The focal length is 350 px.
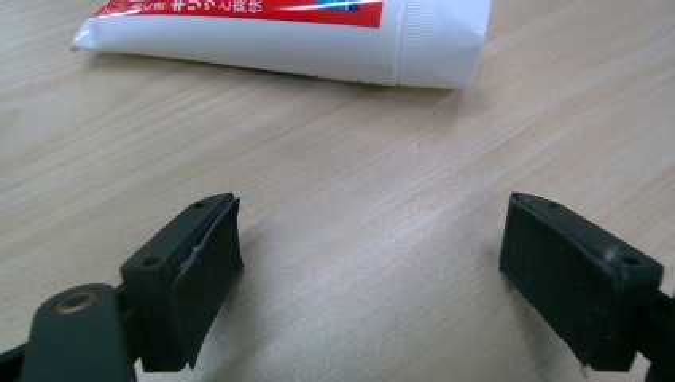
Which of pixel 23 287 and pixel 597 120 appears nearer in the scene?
pixel 23 287

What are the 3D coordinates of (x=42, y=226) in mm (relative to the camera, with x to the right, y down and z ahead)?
(-94, 11, 109)

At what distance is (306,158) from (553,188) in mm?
86

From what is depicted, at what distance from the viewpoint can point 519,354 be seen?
9.3 cm

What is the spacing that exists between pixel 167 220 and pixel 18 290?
44 millimetres

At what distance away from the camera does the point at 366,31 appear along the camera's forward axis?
0.11m

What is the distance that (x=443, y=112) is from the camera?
0.13 meters

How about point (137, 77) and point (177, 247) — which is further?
point (137, 77)

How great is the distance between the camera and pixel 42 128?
128 millimetres

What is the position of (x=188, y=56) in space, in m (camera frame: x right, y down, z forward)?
(-0.057, -0.052, 0.132)

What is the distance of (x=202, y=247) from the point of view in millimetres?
70

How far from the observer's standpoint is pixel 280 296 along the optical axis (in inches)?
3.93

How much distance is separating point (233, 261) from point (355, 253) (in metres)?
0.04

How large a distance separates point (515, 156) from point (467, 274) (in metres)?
0.05

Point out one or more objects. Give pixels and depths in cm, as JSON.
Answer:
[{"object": "tube", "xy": [287, 37], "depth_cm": 11.7}]

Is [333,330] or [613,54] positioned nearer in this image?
[333,330]

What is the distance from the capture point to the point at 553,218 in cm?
7.4

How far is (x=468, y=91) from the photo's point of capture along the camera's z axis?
0.455ft
